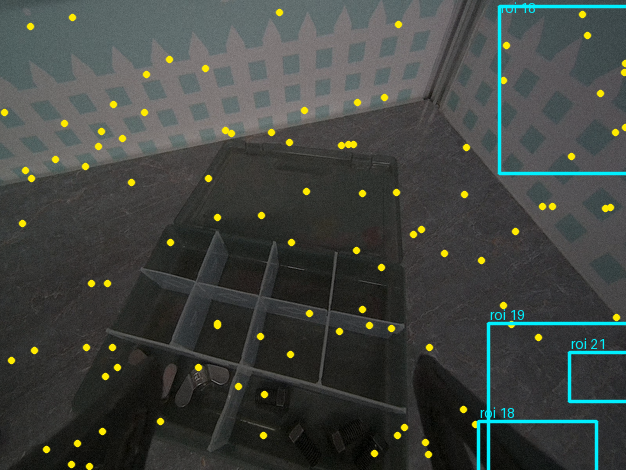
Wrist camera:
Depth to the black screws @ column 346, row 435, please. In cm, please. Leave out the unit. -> 25.1
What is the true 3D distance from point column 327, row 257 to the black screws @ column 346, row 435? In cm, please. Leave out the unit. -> 16.5
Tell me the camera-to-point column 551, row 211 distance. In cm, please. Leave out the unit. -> 42.7
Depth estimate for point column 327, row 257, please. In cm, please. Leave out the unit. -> 32.6
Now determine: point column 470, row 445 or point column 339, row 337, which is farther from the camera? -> point column 339, row 337
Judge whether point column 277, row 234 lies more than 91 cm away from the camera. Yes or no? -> no
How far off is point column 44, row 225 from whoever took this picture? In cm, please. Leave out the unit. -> 38.4
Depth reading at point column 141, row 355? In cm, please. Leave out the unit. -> 28.6
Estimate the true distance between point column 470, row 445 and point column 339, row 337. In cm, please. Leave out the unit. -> 24.3
